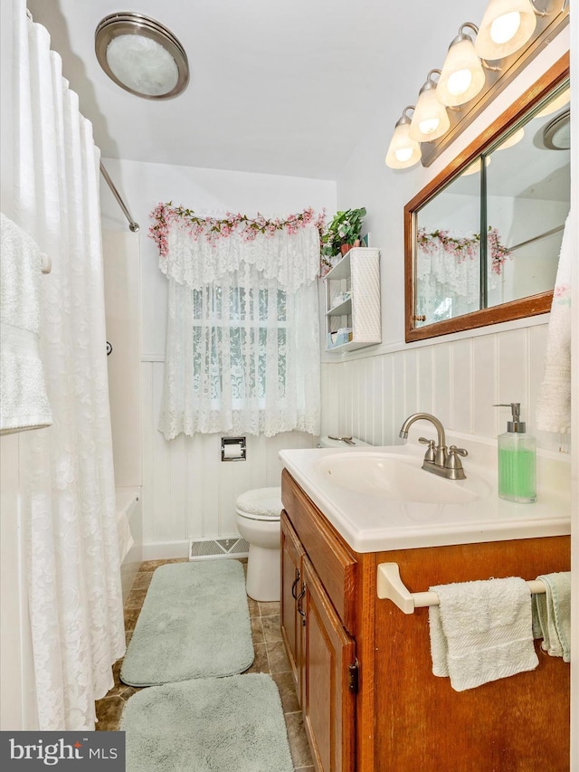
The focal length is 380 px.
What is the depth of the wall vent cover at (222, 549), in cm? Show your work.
Endpoints: (188, 549), (248, 547)
True size ≈ 37.1 cm
Size in pixels = √((248 − 188)² + (549 − 547)²) = 60 px
Distance from the camera = focal length × true size / size in pixels = 380 × 37.1 / 60 = 235.0 cm
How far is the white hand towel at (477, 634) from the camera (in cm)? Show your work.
Endpoints: (477, 580), (477, 687)
True size ≈ 18.1 cm
Size in pixels = 687 − 580 = 107 px
Distance from the camera = focal length × true size / size in pixels = 380 × 18.1 / 107 = 64.3 cm
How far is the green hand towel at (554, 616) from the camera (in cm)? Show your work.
Endpoints: (551, 573), (551, 656)
True size ≈ 14.6 cm
Size in pixels = 656 − 573 = 83 px
Distance from the camera = focal length × true size / size in pixels = 380 × 14.6 / 83 = 66.8 cm
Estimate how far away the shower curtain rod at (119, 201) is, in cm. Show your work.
Endpoints: (100, 161), (136, 232)
True size ≈ 43.9 cm
Size in pixels = √((136 − 100)² + (232 − 161)²) = 80 px
Distance from the camera = focal length × true size / size in pixels = 380 × 43.9 / 80 = 208.5 cm
